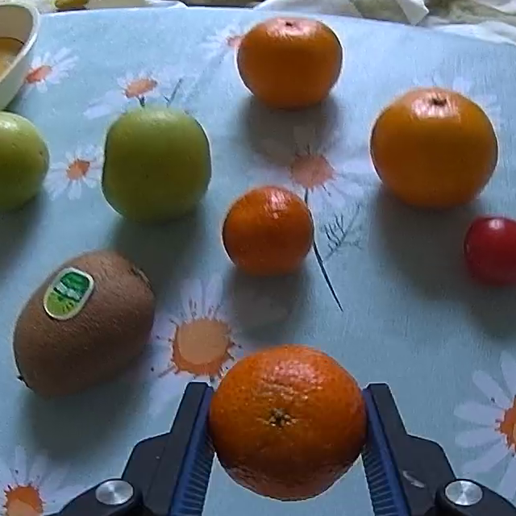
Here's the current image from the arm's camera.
If I put my fingers on the right side of the orange at (432, 146), from the camera's view, are they between the orange at (432, 146) and the kiwi?
A. no
B. yes
-> A
After rotating the photo 90 degrees counterclockwise, is the kiwi higher or lower than the orange at (432, 146)?
A. lower
B. higher
-> A
A list of the two items meant to run from right to left was accidentally written left to right. Which item heads that mistaken list, the smaller mandarin at (267, 230) or the tomato at (502, 251)?
A. the tomato
B. the smaller mandarin
-> B
Which way do you tap the tomato at (502, 251), left or right in this view, to close the gap between it and the tangerine at (287, 422)?
A. left
B. right
-> A
Dragging both straight at the camera, does the tomato at (502, 251) reach it after the tangerine at (287, 422)?
A. no
B. yes
-> B
A robot reported the tangerine at (287, 422) as the more distant object compared with the orange at (432, 146). Was that report accurate?
A. yes
B. no
-> B
